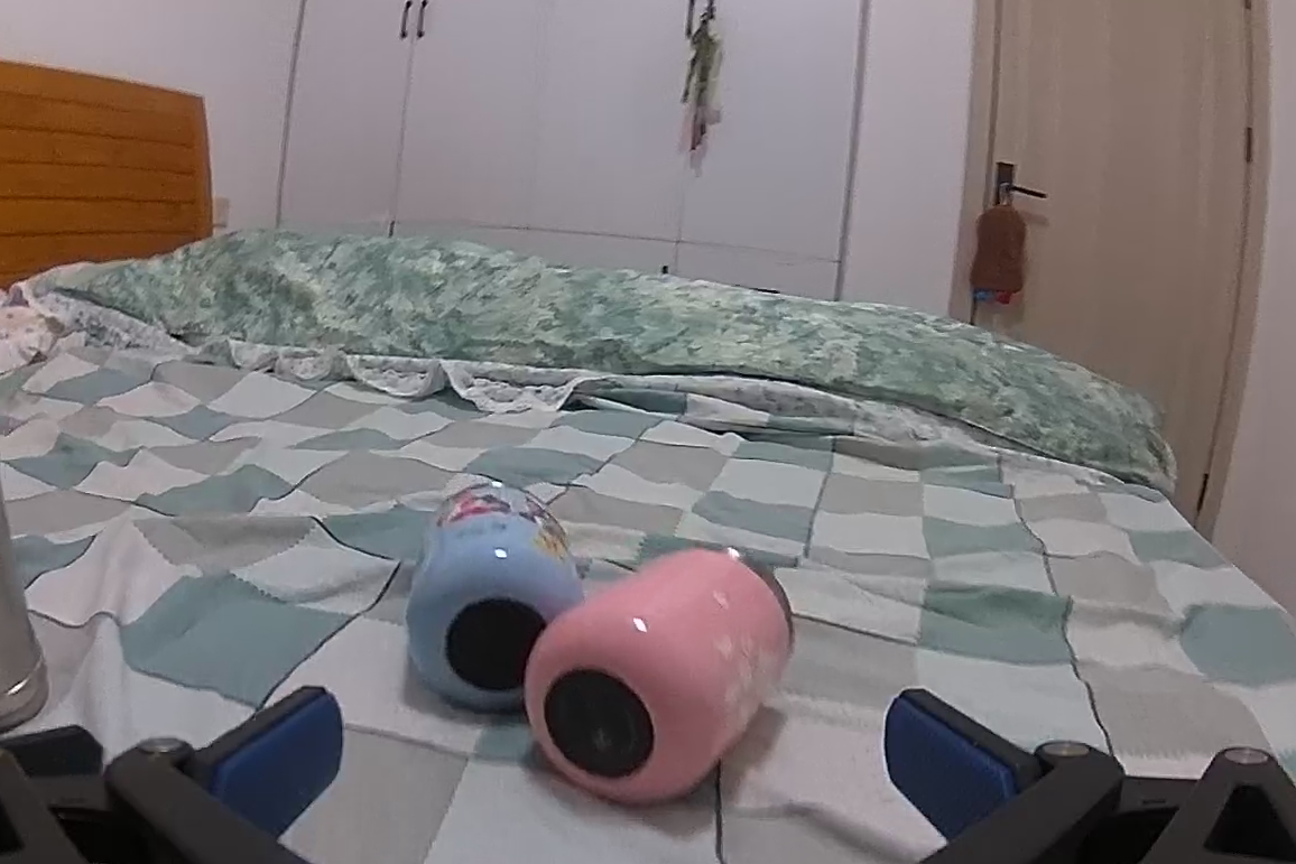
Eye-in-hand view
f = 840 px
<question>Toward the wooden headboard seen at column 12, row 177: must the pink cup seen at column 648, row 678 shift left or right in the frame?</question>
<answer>Left</answer>
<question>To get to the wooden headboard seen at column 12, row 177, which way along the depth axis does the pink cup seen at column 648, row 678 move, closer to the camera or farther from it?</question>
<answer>Farther</answer>
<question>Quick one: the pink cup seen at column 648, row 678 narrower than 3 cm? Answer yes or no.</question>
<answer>No</answer>
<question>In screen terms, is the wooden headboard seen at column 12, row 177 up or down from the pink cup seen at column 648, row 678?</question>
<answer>Up</answer>
